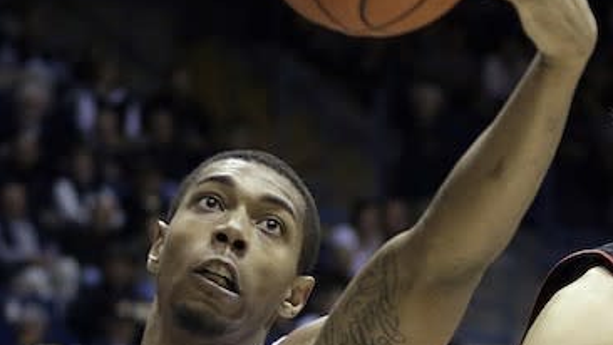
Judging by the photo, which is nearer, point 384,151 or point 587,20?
point 587,20

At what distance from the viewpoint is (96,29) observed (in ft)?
44.8

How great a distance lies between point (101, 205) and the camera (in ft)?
32.5

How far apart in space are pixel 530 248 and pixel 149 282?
4008 mm

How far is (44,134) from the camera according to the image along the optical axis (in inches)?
411

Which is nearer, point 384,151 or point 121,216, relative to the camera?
point 121,216

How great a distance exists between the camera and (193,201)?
3.49 metres

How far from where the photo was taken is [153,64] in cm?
1377

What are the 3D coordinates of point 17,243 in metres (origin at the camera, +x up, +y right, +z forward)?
(-0.41, -1.65, 9.53)

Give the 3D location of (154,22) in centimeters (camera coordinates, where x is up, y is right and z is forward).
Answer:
(126, -127, 1403)

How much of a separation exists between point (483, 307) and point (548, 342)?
9.22 meters

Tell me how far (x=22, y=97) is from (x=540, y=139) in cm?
850

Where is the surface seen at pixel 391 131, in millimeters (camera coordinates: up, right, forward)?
(324, 668, 13113)

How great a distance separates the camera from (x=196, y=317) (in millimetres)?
3319

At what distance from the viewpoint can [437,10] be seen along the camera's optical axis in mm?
2677

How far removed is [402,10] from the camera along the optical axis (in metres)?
2.70

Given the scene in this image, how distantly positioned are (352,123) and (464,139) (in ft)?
5.01

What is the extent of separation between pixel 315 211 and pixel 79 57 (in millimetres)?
8910

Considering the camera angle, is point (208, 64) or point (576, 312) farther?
point (208, 64)

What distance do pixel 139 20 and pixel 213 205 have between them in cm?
1065

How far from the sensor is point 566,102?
7.47ft

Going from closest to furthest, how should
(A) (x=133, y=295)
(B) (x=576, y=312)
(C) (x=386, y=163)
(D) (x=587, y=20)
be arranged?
1. (D) (x=587, y=20)
2. (B) (x=576, y=312)
3. (A) (x=133, y=295)
4. (C) (x=386, y=163)

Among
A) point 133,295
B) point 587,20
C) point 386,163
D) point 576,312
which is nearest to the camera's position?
point 587,20
